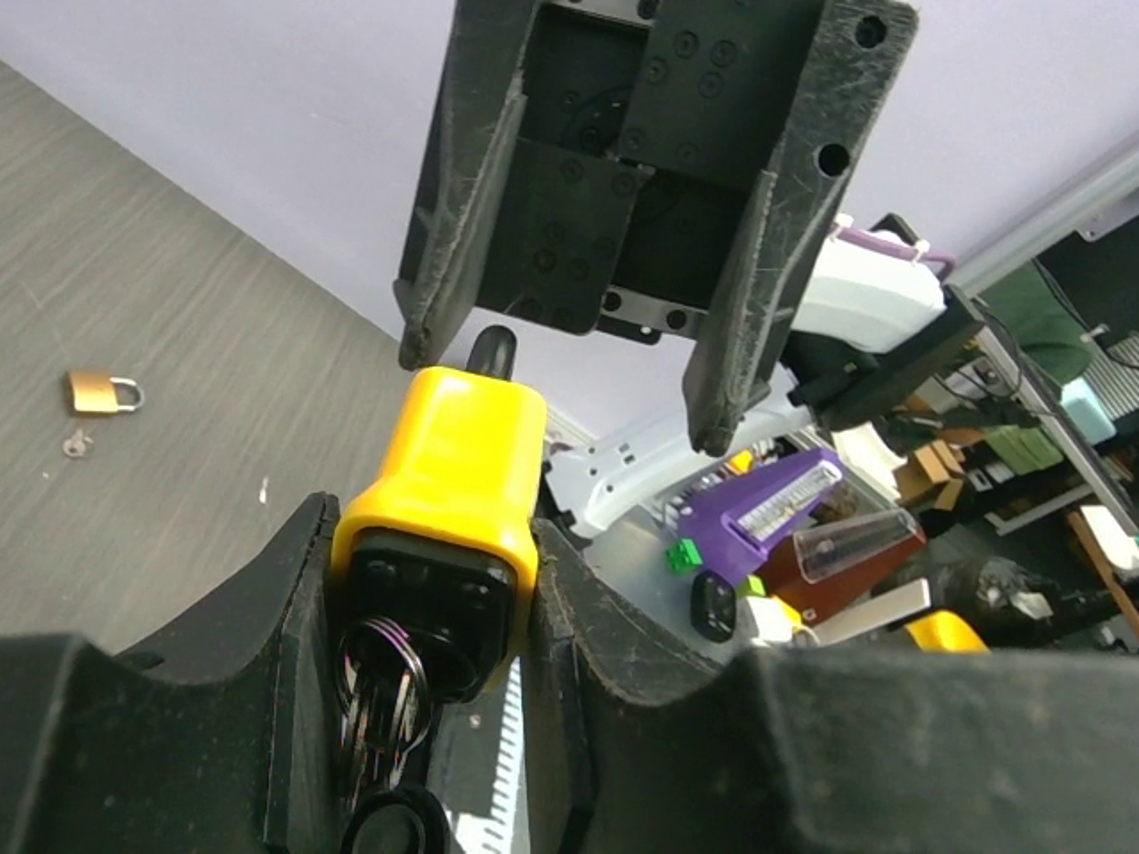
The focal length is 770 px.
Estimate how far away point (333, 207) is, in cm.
82.5
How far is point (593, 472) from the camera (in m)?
0.597
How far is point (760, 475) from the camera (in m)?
0.941
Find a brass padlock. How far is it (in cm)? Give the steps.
Position in the image: (93, 386)
Edges: (70, 392), (141, 392)
Size in pixels = 141 - 70 = 71 px
Actual size ≈ 5.5 cm
Depth = focal length · actual size / size in pixels = 770 · 5.5 / 71 = 59.6 cm
